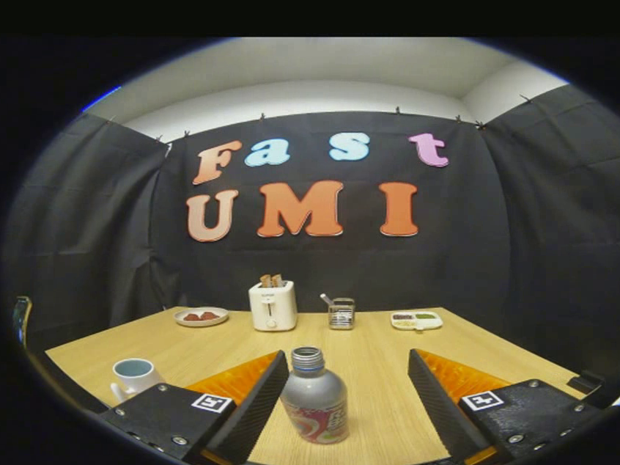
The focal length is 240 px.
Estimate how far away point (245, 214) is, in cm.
100.8
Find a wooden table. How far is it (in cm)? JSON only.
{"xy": [371, 364], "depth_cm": 48.4}
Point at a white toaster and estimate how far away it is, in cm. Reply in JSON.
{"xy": [272, 305], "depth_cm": 69.3}
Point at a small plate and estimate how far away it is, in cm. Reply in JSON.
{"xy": [201, 315], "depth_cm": 78.4}
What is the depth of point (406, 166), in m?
0.96
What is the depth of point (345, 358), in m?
0.53
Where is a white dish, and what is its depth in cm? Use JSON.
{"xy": [415, 320], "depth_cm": 75.1}
